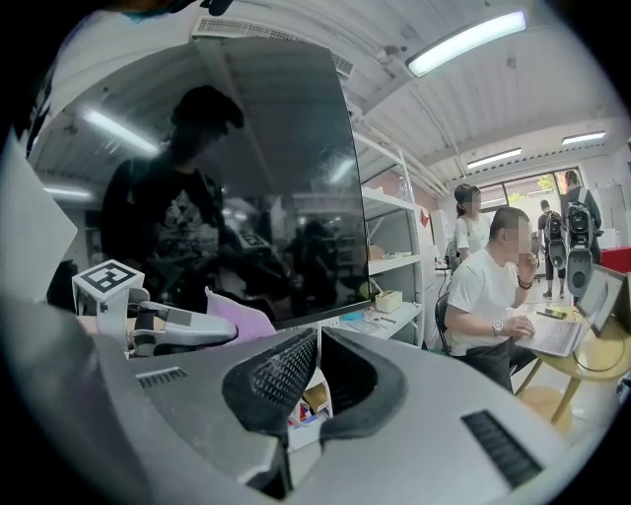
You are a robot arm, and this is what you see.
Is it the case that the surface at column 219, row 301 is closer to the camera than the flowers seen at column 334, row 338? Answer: no flowers in this image
